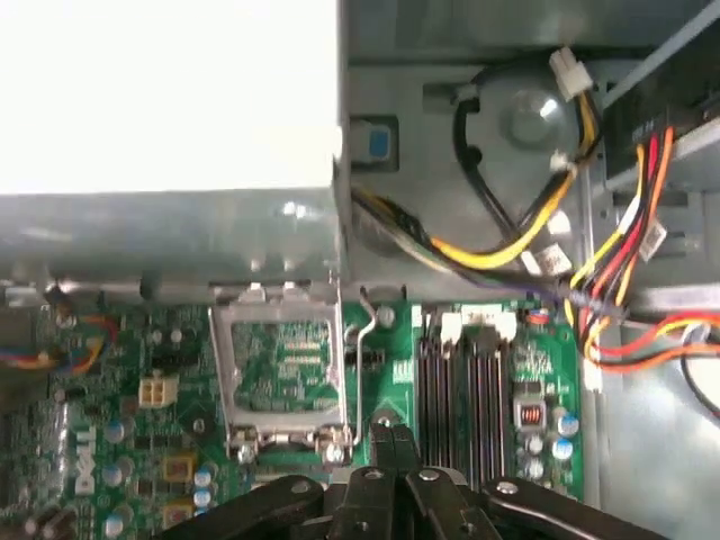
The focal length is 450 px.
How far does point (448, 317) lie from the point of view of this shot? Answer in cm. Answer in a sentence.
From where the picture was taken, point (448, 317) is about 16.5 cm away.
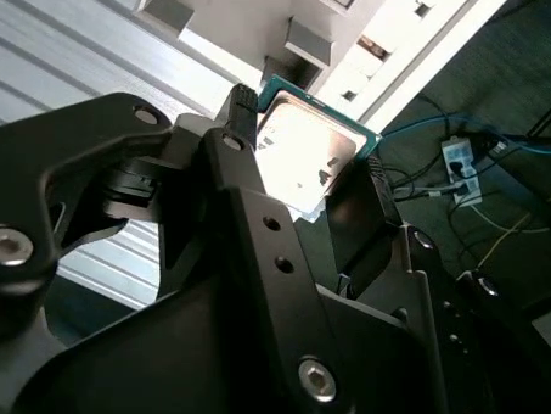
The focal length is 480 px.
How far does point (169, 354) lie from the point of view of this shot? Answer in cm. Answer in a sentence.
From where the picture was taken, point (169, 354) is about 6.7 cm away.
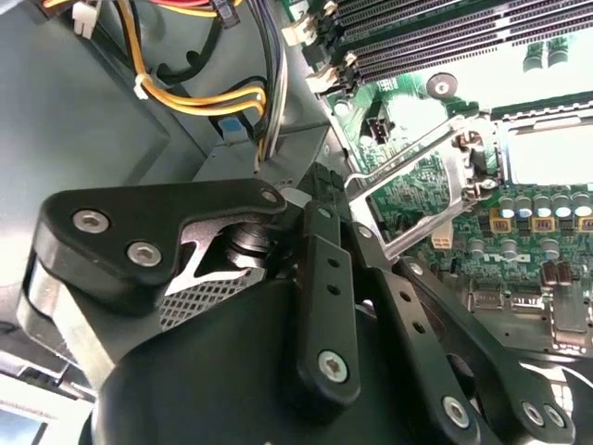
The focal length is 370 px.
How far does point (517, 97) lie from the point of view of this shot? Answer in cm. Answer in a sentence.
From where the picture was taken, point (517, 97) is about 13.7 cm away.
